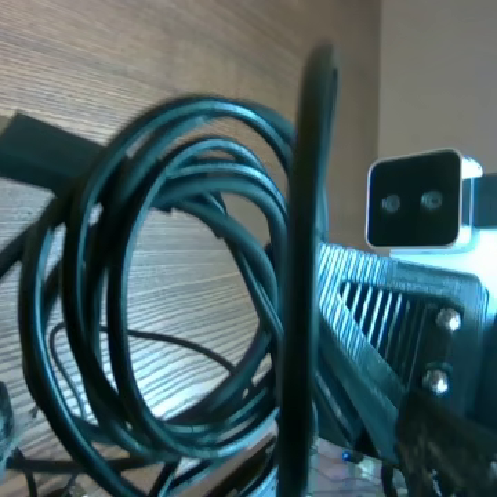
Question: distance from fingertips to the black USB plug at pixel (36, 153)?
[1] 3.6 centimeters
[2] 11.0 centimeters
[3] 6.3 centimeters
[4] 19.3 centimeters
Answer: 3

